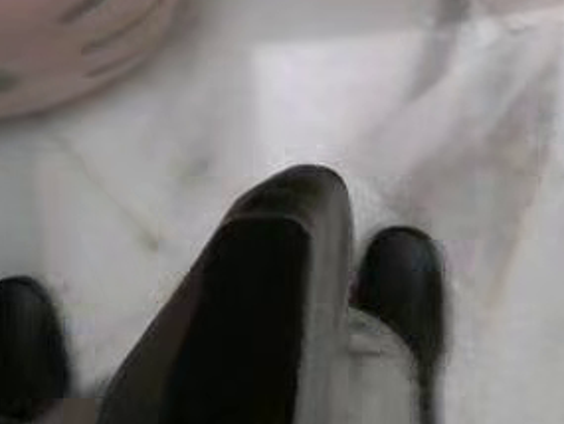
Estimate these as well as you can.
Point (x=483, y=90) appears at a camera distance of 60.9 cm.
Point (x=149, y=161) appears at a camera distance of 65.1 cm.
Point (x=248, y=214) appears at a camera distance of 7.9 cm.
Point (x=483, y=187) appears at a camera distance of 61.3 cm.
Point (x=46, y=175) appears at a camera distance of 66.4 cm.
Point (x=491, y=304) appears at a camera distance of 61.2 cm.
From where the picture was taken, point (x=12, y=18) is about 52.0 cm away.
